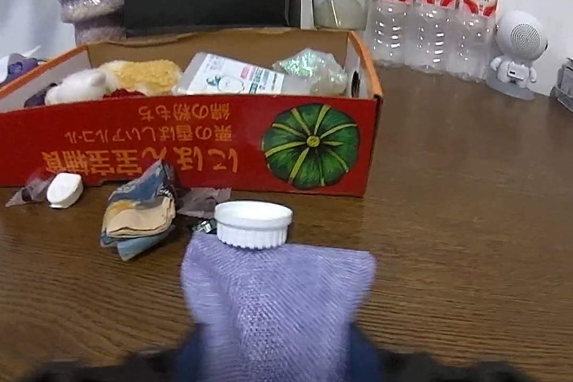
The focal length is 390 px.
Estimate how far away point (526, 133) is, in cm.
37.0
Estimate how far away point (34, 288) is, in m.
0.19
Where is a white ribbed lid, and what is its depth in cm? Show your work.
Location: (252, 223)
Edge pixels: (216, 222), (288, 227)
Apparent size = sqrt((288 - 216)^2 + (227 - 222)^2) = 72 px
Physical size ≈ 3.7 cm
Distance from the camera = focal length * physical size / apparent size = 390 * 3.7 / 72 = 20.0 cm
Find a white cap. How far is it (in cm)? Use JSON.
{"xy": [63, 190], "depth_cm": 25.1}
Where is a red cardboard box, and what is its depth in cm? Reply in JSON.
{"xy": [171, 135], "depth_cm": 23.6}
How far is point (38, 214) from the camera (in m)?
0.25
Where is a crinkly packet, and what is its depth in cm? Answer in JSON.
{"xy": [234, 76], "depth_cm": 23.9}
